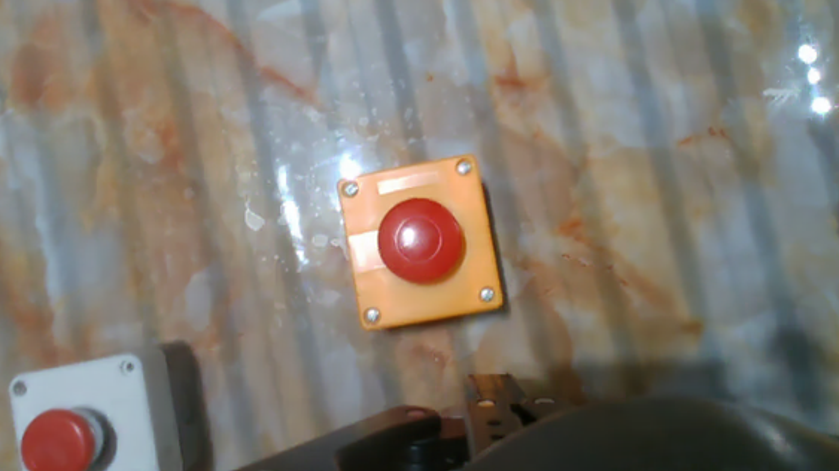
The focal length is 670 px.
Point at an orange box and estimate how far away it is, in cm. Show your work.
Pixel: (397, 303)
Edges: (406, 167), (434, 320)
Size in the image = sqrt((434 - 406)^2 + (320 - 167)^2) = 156 px
Real size ≈ 7.8 cm
Distance from the camera = focal length * real size / size in the image = 670 * 7.8 / 156 = 33.5 cm
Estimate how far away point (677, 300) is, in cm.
38.6
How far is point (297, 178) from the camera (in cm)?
40.9
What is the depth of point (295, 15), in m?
0.41
